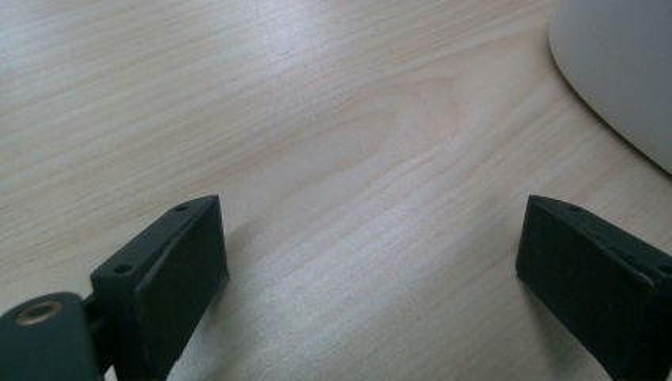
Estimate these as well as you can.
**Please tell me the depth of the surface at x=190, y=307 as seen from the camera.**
It's about 7 centimeters away.

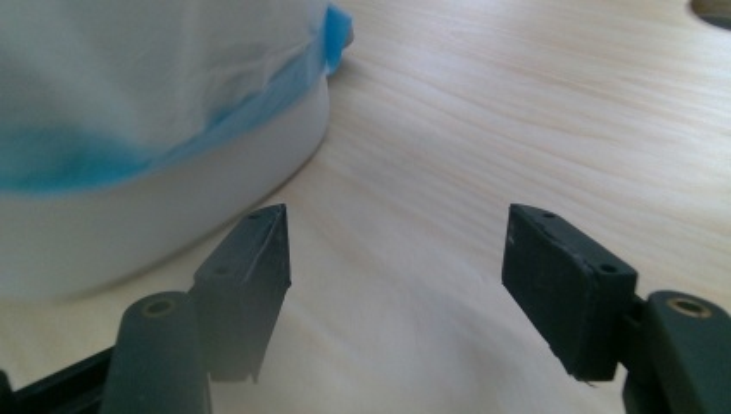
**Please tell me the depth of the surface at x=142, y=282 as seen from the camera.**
It's about 16 centimeters away.

